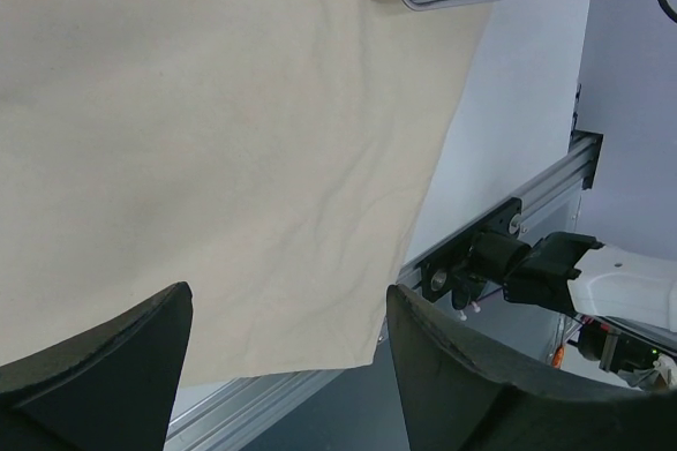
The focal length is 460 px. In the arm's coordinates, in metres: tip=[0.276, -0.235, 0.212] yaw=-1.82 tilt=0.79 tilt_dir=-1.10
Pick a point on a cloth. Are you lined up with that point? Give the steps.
Cloth: at (224, 125)
Where the gripper would land, going straight down: (120, 171)
Gap right in the image: about 0.076 m
Gap up in the image: about 0.023 m
Image right, in the arm's axes = (cos(yaw), sin(yaw)) = (cos(-1.82), sin(-1.82)) = (-0.247, -0.969)
Image up, in the arm's axes = (-sin(yaw), cos(yaw)) = (0.969, -0.247)
Move = gap right * image right + gap up * image up = 0.076 * (-0.247, -0.969) + 0.023 * (0.969, -0.247) = (0.004, -0.079) m
Goal = tip + move = (0.276, -0.235) + (0.004, -0.079) = (0.280, -0.314) m
Length of the move = sqrt(0.004^2 + (-0.079)^2) = 0.079 m
Lined up (within 0.02 m)? 0.079 >= 0.02, so no
